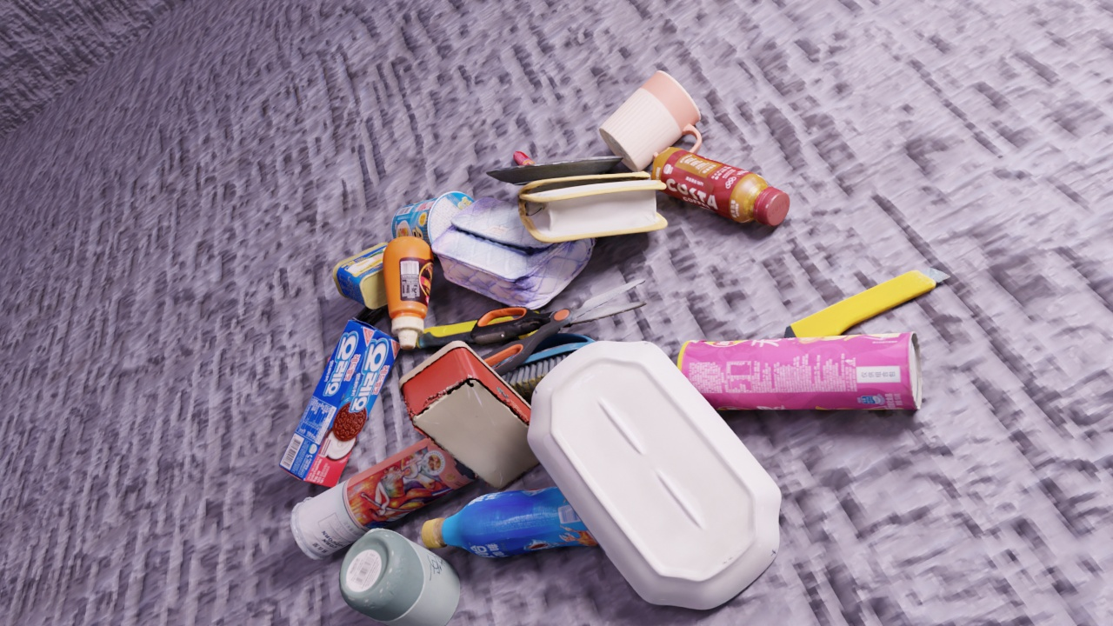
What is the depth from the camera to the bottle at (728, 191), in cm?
92.8
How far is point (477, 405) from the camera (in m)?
0.793
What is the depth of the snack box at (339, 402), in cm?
100.9
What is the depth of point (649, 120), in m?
0.986
